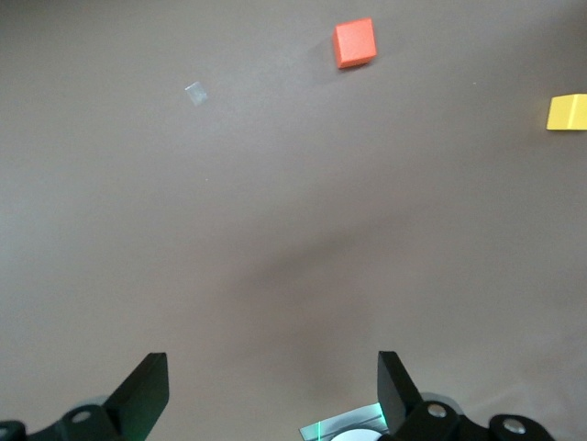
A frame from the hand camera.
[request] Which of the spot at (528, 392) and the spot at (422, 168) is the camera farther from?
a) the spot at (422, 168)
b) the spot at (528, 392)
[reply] b)
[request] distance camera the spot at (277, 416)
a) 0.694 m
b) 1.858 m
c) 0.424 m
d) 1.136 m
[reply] a)
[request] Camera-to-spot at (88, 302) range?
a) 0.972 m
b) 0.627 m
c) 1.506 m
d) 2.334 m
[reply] b)
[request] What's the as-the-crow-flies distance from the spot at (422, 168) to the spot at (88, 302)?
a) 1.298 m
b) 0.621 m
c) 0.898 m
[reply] b)
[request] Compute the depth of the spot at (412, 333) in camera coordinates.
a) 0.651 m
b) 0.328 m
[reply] a)
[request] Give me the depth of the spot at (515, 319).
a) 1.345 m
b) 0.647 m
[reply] b)
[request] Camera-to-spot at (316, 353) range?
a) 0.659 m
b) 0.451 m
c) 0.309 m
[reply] a)
